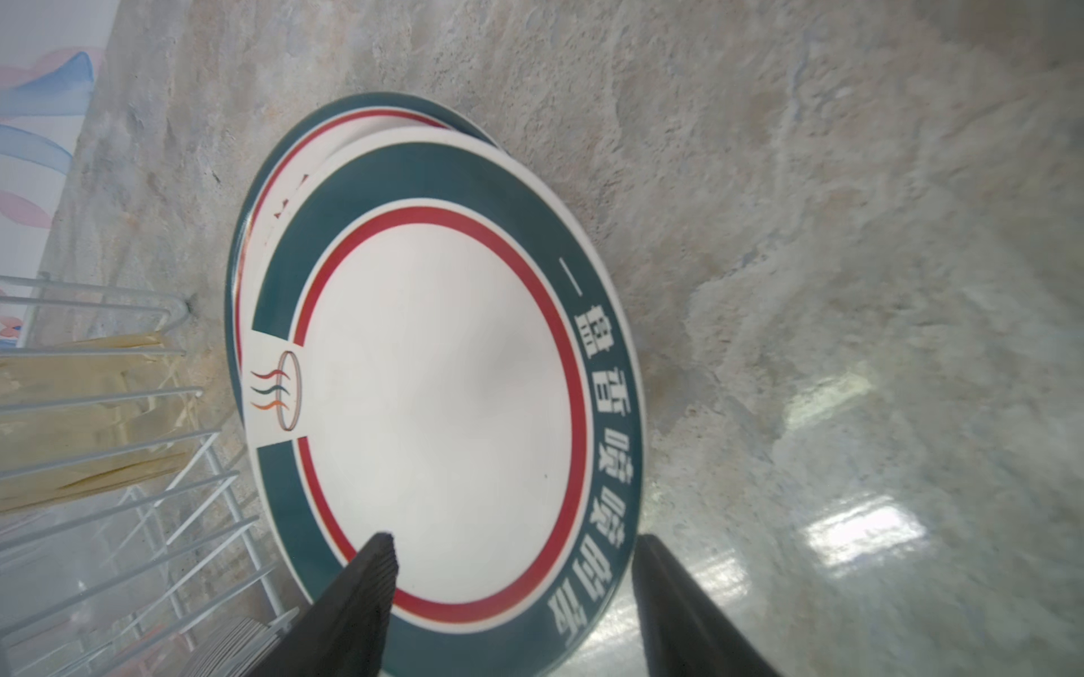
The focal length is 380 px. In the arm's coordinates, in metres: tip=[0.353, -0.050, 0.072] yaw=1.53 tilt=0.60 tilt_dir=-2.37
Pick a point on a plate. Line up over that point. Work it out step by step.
Plate: pixel (438, 384)
Where the gripper would land: (538, 515)
Gap right in the image ≈ -0.045 m
Gap up in the image ≈ 0.030 m
Image right, in the arm's axes = (cos(yaw), sin(yaw)) = (cos(1.53), sin(1.53)) = (0.041, 0.999)
Image up, in the arm's axes = (-sin(yaw), cos(yaw)) = (-0.999, 0.041)
Move = gap right × image right + gap up × image up = -0.045 × (0.041, 0.999) + 0.030 × (-0.999, 0.041) = (-0.032, -0.044) m
New position = tip + move = (0.353, -0.050) + (-0.032, -0.044) = (0.321, -0.094) m
Distance to move = √((-0.032)² + (-0.044)²) = 0.054 m
Lined up to begin with (within 0.02 m)? 0.054 ≥ 0.02, so no
